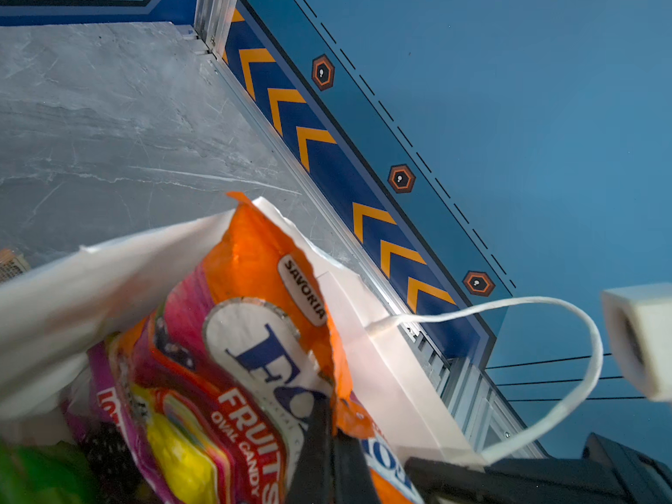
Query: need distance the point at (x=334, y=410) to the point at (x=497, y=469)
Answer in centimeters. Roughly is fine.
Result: 9 cm
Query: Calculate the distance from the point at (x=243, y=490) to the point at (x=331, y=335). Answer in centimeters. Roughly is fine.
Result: 9 cm
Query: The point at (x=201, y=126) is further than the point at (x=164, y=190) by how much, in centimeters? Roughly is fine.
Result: 6 cm
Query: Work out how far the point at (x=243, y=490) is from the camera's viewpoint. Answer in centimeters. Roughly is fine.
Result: 13 cm
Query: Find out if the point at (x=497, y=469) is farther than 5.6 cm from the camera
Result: yep
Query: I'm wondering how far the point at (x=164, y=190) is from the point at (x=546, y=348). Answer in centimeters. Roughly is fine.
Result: 58 cm
